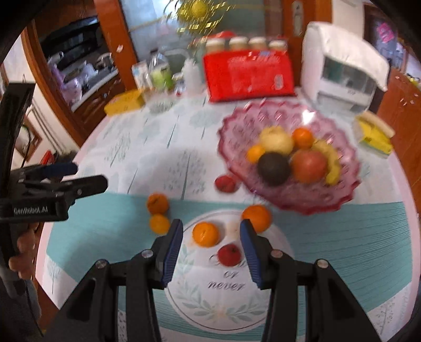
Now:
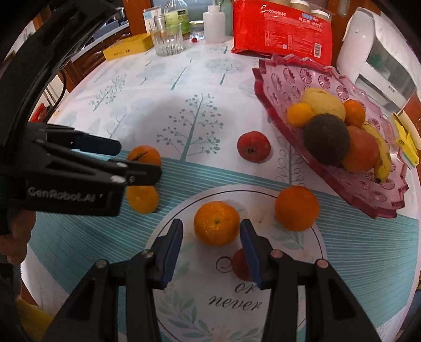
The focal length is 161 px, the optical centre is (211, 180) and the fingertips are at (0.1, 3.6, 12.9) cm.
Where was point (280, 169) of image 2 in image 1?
[246, 195]
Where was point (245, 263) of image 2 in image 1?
[227, 258]
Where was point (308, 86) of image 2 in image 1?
[265, 126]
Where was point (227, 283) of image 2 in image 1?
[219, 272]
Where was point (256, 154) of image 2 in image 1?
[229, 188]
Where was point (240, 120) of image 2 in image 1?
[217, 165]
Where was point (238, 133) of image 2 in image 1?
[216, 176]
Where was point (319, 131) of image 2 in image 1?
[263, 167]
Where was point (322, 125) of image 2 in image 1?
[265, 162]
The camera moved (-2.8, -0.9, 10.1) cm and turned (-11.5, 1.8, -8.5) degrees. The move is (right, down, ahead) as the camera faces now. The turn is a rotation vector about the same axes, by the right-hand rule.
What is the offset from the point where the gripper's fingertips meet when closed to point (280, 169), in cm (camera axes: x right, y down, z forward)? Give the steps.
In image 1: (246, 195)
Lens distortion: too large to triangulate
Estimated depth ≈ 17.7 cm
Right of the camera ≈ 8.1 cm
Down from the camera ≈ -1.4 cm
From the fingertips = (right, down, depth) - fingertips = (8.1, -1.4, 17.7) - (0.1, 3.6, 12.9) = (8.0, -5.0, 4.8) cm
Between the fingers? no
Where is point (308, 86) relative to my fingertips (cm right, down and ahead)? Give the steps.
In image 1: (265, 126)
Lens distortion: too large to triangulate
Estimated depth ≈ 20.4 cm
Right of the camera ≈ 16.7 cm
Down from the camera ≈ -16.2 cm
From the fingertips = (right, down, depth) - fingertips = (16.7, -16.2, 20.4) - (0.1, 3.6, 12.9) = (16.6, -19.8, 7.5) cm
Between the fingers? no
